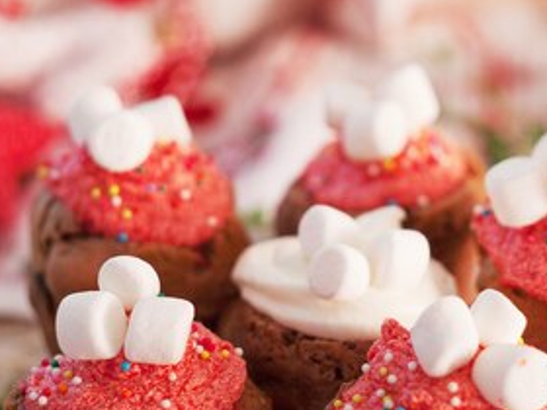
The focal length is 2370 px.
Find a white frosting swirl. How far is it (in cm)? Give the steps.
Location: (321, 315)
Opposite edges: (233, 278), (452, 293)
Size in the image = √((452 - 233)² + (293 - 278)²) = 220 px
Real size ≈ 5.7 cm
Depth = focal length × real size / size in the image = 2370 × 5.7 / 220 = 61.4 cm
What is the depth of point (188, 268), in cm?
66.0
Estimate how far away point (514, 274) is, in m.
0.61
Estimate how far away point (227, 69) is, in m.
1.01
